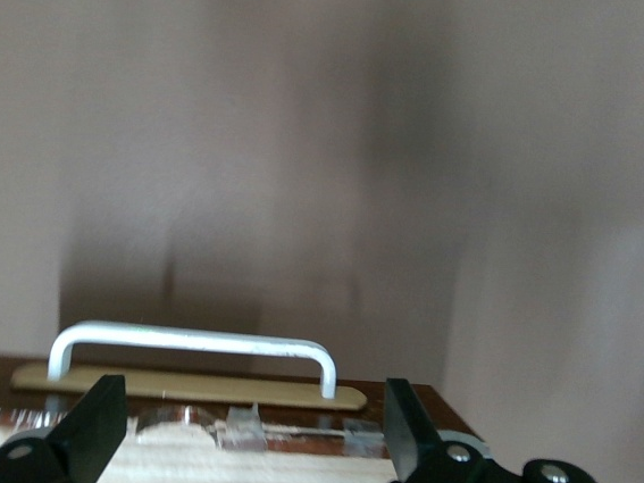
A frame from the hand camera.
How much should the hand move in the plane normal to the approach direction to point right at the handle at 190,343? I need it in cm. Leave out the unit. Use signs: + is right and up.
[-4.7, -2.1]

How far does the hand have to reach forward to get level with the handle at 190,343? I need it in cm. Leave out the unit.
10.1

